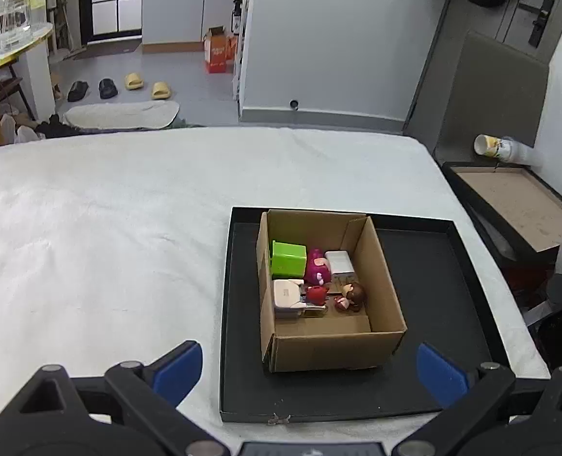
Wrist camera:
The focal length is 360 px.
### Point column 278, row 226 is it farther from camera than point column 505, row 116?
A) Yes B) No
B

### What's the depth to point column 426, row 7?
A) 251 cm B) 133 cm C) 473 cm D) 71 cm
B

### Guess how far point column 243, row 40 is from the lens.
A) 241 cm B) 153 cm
B

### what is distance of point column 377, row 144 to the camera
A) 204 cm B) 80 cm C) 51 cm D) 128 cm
B

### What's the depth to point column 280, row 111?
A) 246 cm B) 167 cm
B

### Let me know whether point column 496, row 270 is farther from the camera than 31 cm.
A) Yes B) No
A

